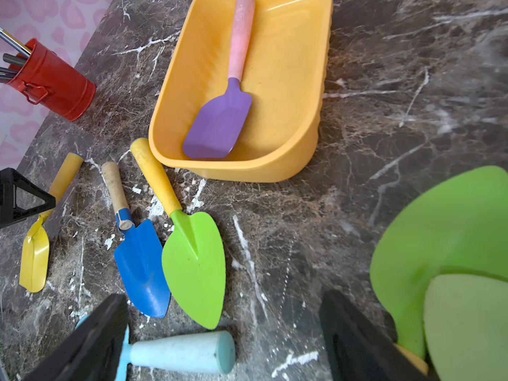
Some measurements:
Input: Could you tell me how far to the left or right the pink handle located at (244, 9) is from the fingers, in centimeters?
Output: 2.8 centimeters right
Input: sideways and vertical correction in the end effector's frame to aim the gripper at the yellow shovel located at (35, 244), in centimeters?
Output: 27.3 centimeters left / 16.4 centimeters down
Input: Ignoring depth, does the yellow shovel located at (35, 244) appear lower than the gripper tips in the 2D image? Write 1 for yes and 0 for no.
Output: 0
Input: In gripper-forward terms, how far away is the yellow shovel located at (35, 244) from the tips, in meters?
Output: 0.208 meters
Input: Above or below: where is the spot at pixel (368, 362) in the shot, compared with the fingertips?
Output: below
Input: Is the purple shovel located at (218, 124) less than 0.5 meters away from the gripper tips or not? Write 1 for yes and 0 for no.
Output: 1
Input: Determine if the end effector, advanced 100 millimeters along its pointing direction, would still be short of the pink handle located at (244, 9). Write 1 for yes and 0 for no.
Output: 1
